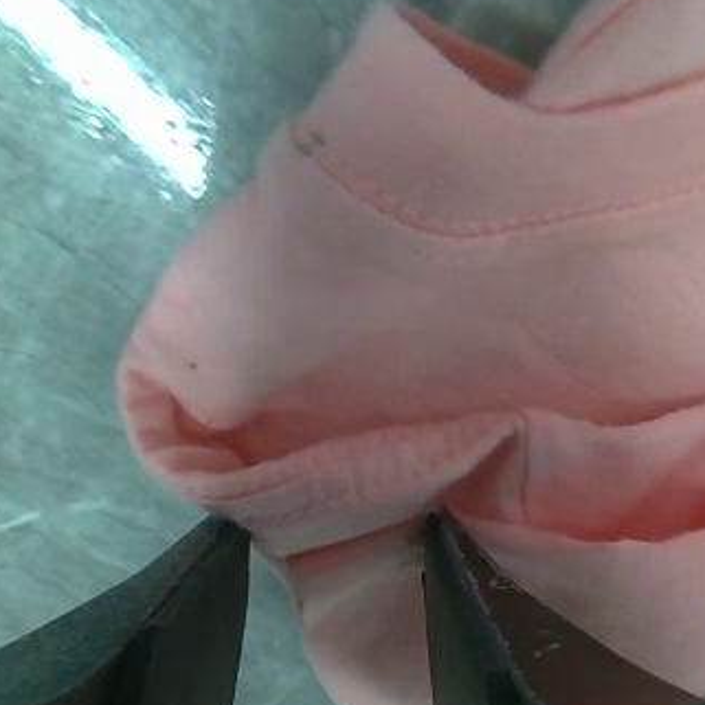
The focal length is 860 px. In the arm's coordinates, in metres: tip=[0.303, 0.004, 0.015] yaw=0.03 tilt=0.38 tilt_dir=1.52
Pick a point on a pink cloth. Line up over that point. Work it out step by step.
Pink cloth: at (697, 306)
Going straight down, the gripper lands at: (336, 529)
Offset right in the picture ~ 0.056 m
Offset up in the picture ~ 0.040 m
Picture right, in the arm's axes = (cos(yaw), sin(yaw)) = (cos(0.03), sin(0.03)) = (1.000, 0.030)
Picture up, in the arm's axes = (-sin(yaw), cos(yaw)) = (-0.030, 1.000)
Move = offset right * picture right + offset up * picture up = 0.056 * (1.000, 0.030) + 0.040 * (-0.030, 1.000) = (0.055, 0.042) m
New position = tip + move = (0.303, 0.004) + (0.055, 0.042) = (0.358, 0.046) m
Length of the move = sqrt(0.055**2 + 0.042**2) = 0.069 m
Lined up before the move (within 0.02 m)? 0.069 >= 0.02, so no
